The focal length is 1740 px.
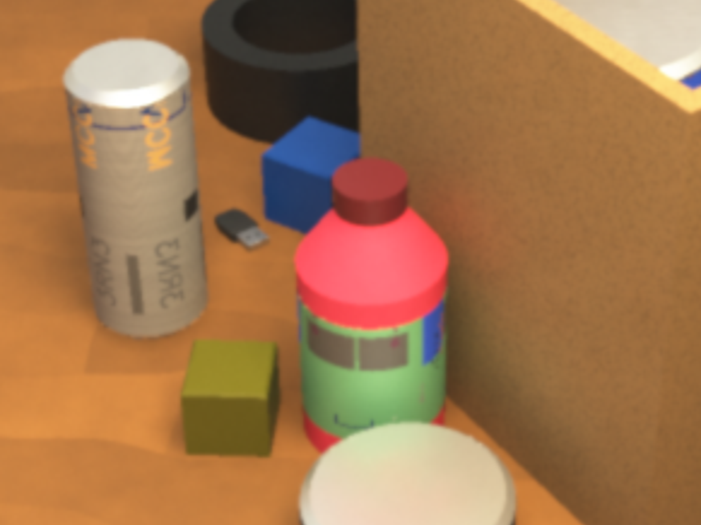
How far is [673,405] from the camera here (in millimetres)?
644

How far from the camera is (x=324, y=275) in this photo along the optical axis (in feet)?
2.30

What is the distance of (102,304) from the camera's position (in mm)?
815

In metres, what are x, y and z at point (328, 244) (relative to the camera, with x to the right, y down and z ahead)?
(-0.008, -0.007, 0.701)

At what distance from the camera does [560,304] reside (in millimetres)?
673

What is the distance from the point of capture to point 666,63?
664mm

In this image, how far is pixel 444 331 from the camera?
0.73m

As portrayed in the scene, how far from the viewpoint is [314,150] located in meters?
0.87

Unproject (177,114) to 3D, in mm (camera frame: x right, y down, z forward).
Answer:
(-74, -64, 755)

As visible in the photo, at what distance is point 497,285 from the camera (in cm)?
70.9
